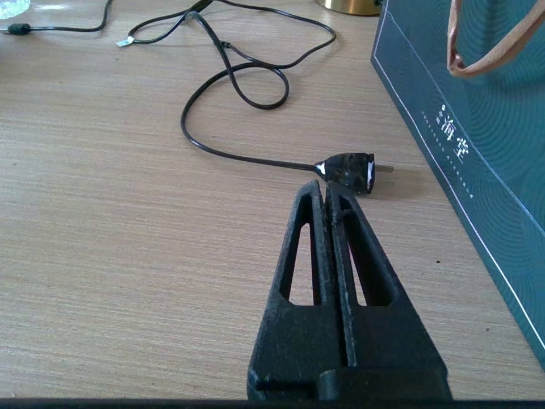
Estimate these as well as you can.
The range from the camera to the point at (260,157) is 11.9 inches.
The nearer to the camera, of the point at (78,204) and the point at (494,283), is the point at (494,283).
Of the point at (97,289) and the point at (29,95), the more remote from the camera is the point at (29,95).
